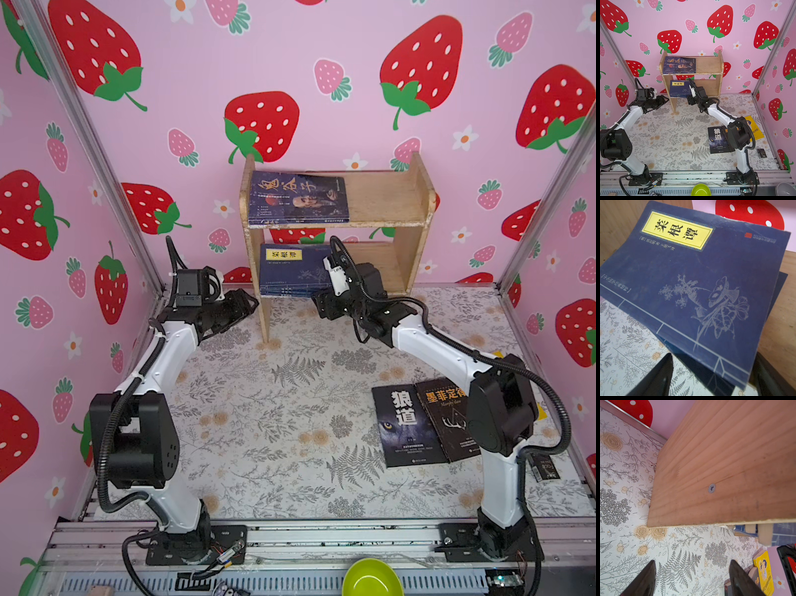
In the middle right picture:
### How much left-right adjustment before the fingers are lined up with the yellow label @ 677,230?
A. 4.3 cm to the right
B. 4.3 cm to the left
B

### how about the yellow label @ 677,230, up or down from the tool axis in the gripper cam?
A. down
B. up
B

### Would the hand remain short of the yellow label @ 677,230 following a 5 cm forward move along its axis?
A. No
B. Yes
B

